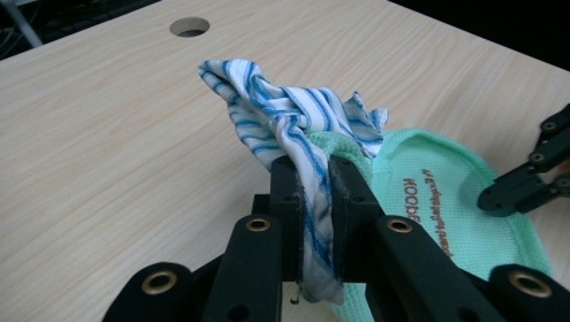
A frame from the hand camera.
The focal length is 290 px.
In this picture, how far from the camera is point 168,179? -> 9.1in.
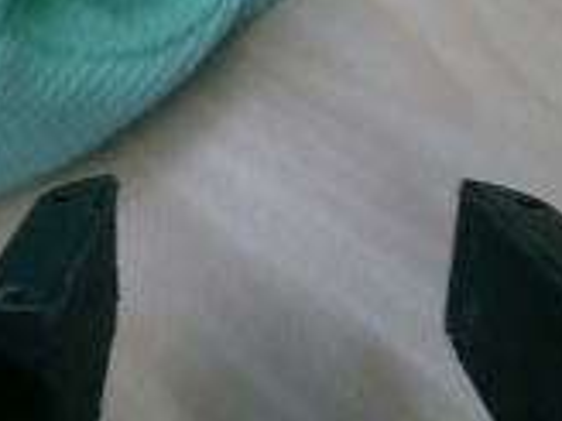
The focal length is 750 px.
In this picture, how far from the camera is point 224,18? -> 5.8in.
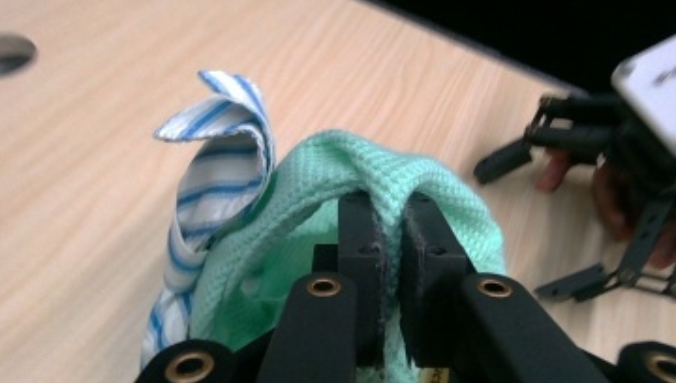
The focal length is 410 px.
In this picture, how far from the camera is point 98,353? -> 7.5in.
